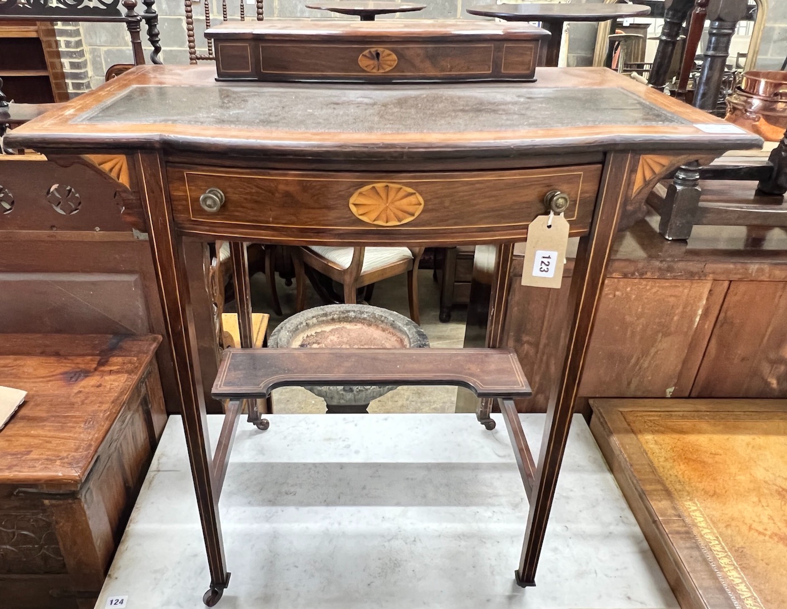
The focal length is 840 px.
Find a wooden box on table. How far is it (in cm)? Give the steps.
Position in the image: (374, 50)
Edges: (216, 50), (538, 50)
Apparent span = 538 - 216 = 322 px
Real span ≈ 37.3 cm
Depth = focal length × real span / apparent span = 840 × 37.3 / 322 = 97.3 cm
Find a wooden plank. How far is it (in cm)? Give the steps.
Position in the image: (368, 370)
Edges: (219, 370), (522, 372)
Apparent span = √((522 - 219)² + (372 - 370)²) = 303 px
Real span ≈ 38.3 cm
Depth = focal length × real span / apparent span = 840 × 38.3 / 303 = 106.2 cm
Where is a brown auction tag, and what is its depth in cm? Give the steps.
Position in the image: (545, 252)
Edges: (539, 286), (552, 215)
Apparent span = √((552 - 539)² + (286 - 215)²) = 72 px
Real span ≈ 7.3 cm
Depth = focal length × real span / apparent span = 840 × 7.3 / 72 = 85.2 cm
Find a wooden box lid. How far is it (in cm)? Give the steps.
Position in the image: (374, 30)
Edges: (207, 30), (547, 33)
Apparent span = √((547 - 207)² + (33 - 30)²) = 340 px
Real span ≈ 39.4 cm
Depth = focal length × real span / apparent span = 840 × 39.4 / 340 = 97.3 cm
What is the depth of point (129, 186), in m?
0.822
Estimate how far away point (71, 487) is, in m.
0.955
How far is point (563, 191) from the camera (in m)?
0.835
